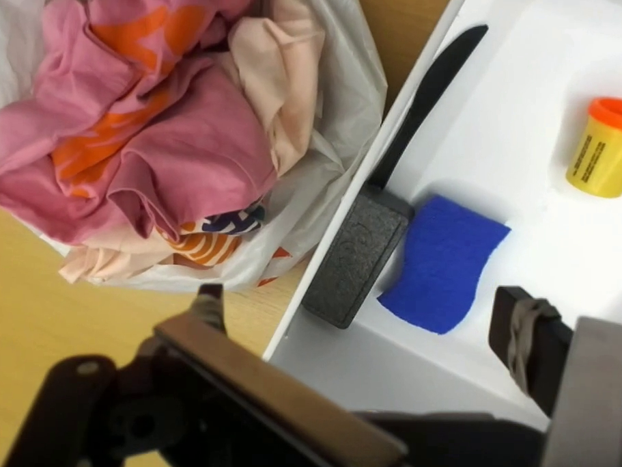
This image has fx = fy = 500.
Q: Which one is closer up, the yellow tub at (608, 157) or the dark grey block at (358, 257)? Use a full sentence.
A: Comparing the yellow tub at (608, 157) with the dark grey block at (358, 257), the nearer to the camera is the yellow tub.
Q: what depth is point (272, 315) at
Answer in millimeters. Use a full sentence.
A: The distance from the camera to point (272, 315) is 520mm.
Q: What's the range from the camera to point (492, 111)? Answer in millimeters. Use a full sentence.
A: From the viewpoint of this photo, point (492, 111) is 391mm away.
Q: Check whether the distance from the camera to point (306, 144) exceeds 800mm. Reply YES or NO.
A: NO
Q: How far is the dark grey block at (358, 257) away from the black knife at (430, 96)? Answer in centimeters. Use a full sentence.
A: A string stretched from the dark grey block at (358, 257) to the black knife at (430, 96) would measure 14cm.
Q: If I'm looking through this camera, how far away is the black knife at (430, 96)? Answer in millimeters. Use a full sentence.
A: Relative to the camera, the black knife at (430, 96) sits at a depth of 400mm.
